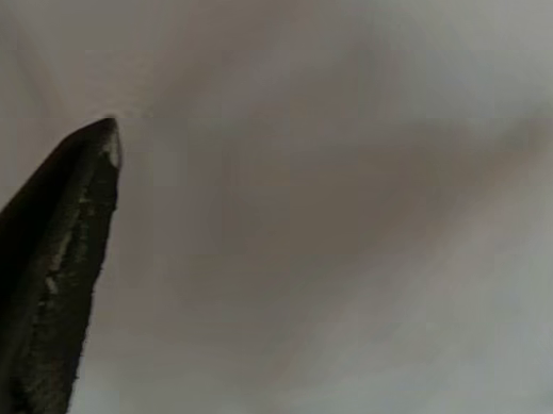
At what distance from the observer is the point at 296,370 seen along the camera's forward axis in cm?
18.5

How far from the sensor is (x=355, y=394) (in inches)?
7.57

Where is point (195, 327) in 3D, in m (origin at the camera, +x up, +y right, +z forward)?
(-0.030, -0.020, 0.175)

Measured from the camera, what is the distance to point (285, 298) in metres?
0.180

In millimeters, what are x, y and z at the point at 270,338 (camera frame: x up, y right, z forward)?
(-34, -2, 182)

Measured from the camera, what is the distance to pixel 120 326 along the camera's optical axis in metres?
0.167

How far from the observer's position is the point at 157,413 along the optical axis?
171mm

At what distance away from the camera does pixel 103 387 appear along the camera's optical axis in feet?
0.546

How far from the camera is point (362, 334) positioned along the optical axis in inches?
7.37

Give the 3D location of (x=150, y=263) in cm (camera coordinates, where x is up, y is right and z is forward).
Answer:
(-1.4, -3.1, 17.1)

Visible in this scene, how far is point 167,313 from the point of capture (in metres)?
0.172

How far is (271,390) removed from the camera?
183mm
